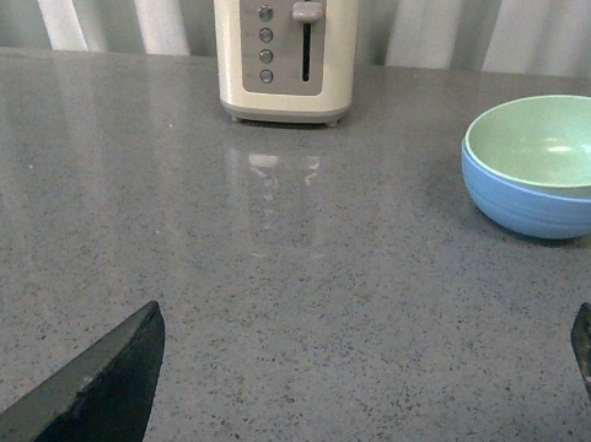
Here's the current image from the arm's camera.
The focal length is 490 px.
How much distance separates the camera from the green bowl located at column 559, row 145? 17.1 in.
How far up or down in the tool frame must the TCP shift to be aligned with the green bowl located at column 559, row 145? 3.6 in down.
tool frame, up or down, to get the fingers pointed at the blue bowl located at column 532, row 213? Down.
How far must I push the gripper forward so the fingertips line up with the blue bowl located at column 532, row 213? 8.9 in.
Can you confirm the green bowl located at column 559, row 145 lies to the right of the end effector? Yes.
